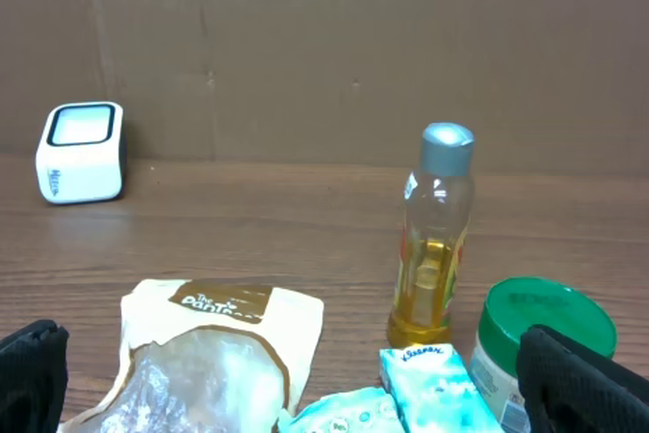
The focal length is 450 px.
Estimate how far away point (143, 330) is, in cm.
29.6
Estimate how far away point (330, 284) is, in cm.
39.8
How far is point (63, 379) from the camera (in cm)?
9.1
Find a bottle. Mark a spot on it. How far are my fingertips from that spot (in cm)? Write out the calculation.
Where the fingertips would meet: pixel (300, 346), depth ≈ 9.5 cm
Bottle: pixel (440, 180), depth ≈ 27.6 cm
Ahead = object depth − fingertip depth = 27.6 − 9.5 = 18.1 cm
Right of the fingertips ≈ 8.5 cm
Down from the fingertips ≈ -3.4 cm
Total distance = √(ahead² + right² + down²) = √(18.1² + 8.5² + (-3.4)²) = 20.3 cm
